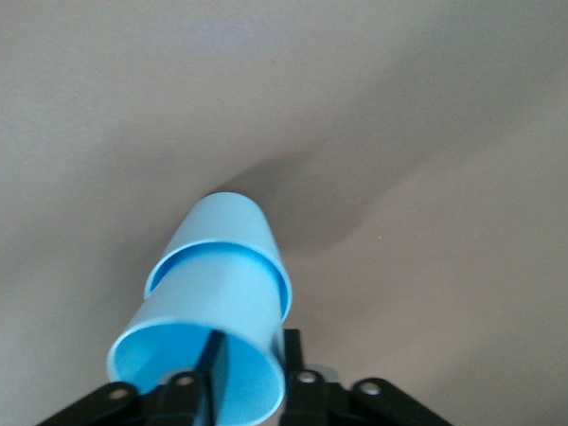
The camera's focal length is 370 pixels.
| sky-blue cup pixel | <222, 316> |
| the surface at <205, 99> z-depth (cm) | 21.9 |
